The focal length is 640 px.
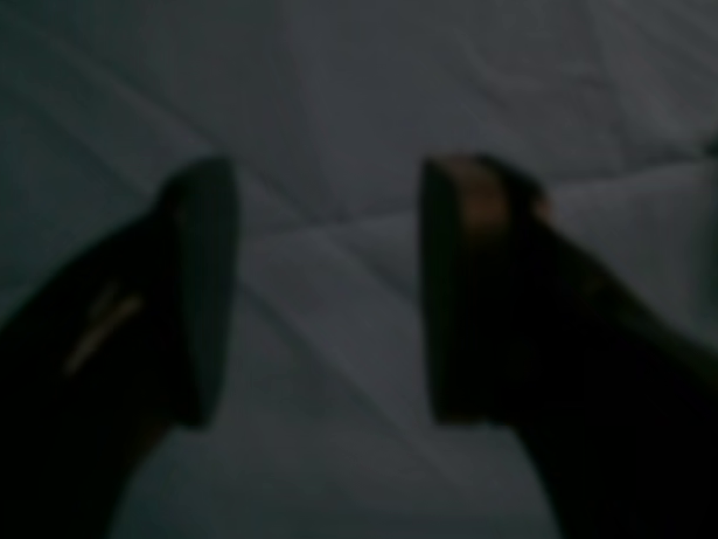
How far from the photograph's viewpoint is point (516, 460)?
0.739 feet

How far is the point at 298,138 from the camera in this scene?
0.748ft

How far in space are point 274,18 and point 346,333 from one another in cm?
12.0

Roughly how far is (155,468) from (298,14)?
0.167 m

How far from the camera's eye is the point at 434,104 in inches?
9.54

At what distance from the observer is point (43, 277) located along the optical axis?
20.2 centimetres

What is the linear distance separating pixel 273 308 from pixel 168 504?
0.070m

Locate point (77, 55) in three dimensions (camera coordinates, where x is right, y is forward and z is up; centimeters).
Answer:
(-9.7, 21.6, 7.4)

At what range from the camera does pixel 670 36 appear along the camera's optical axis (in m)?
0.271

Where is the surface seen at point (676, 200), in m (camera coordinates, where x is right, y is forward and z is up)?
(0.129, 0.259, 0.028)

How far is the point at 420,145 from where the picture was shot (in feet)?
0.781

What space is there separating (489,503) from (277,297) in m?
0.102

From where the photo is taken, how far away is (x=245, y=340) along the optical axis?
0.697 ft

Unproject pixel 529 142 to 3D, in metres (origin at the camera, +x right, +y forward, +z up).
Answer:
(0.067, 0.249, 0.050)

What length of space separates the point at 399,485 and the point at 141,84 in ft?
0.538

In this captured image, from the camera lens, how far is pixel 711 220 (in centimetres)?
26.1

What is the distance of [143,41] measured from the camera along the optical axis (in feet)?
0.728

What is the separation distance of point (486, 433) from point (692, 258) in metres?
0.113
